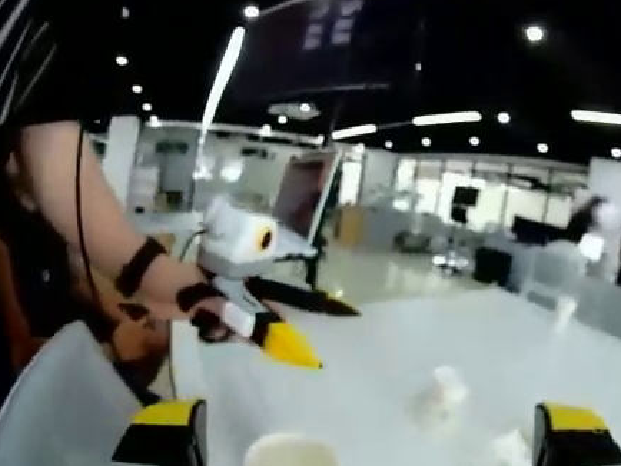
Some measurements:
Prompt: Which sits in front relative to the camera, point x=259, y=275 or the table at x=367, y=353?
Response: point x=259, y=275

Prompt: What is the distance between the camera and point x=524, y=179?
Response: approx. 4469 mm

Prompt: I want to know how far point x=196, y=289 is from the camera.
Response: approx. 273 mm

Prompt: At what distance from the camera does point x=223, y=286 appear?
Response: approx. 278 mm

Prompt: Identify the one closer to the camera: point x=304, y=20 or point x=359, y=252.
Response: point x=304, y=20

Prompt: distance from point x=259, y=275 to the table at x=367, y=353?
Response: approx. 320 mm

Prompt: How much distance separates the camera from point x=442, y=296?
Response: approx. 934 mm

